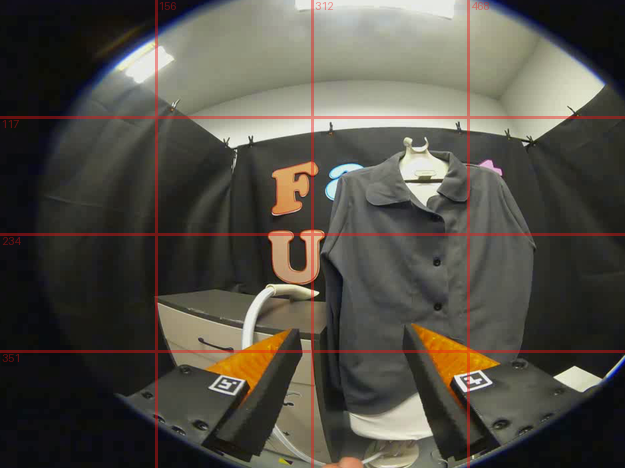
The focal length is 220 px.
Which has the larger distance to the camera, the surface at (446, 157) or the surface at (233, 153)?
The farther one is the surface at (233, 153).

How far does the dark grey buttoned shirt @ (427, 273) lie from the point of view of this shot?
0.337 m.

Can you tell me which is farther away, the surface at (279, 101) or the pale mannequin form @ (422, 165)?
Farther: the surface at (279, 101)

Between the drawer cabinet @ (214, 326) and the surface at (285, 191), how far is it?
approx 0.906 m

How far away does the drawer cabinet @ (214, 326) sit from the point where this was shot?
I'd estimate 0.417 m.

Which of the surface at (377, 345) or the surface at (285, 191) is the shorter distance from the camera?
the surface at (377, 345)

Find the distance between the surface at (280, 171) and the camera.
It's roughly 1.205 m from the lens.

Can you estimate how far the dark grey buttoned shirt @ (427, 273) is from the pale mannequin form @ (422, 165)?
Somewhere around 0.277 m.

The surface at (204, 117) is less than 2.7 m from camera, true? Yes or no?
Yes

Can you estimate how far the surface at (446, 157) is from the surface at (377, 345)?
That's roughly 0.489 m.

